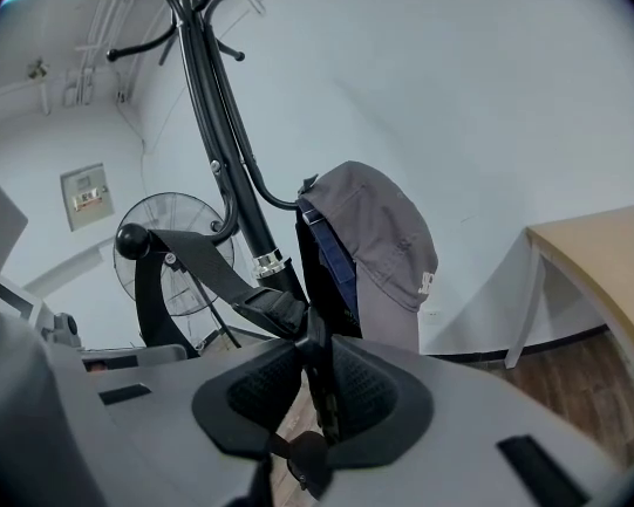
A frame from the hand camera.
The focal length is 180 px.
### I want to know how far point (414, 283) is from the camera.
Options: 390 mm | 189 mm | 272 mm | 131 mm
189 mm

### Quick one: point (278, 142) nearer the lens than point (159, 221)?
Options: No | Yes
Yes

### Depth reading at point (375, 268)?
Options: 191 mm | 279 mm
191 mm

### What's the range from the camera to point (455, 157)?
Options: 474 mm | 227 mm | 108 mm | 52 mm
474 mm

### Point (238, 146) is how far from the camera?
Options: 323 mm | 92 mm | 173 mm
173 mm

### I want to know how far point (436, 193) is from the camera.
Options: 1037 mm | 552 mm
552 mm

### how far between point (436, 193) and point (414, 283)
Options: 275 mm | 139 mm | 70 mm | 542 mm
542 mm

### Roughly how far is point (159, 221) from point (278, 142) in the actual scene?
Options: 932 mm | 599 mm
932 mm

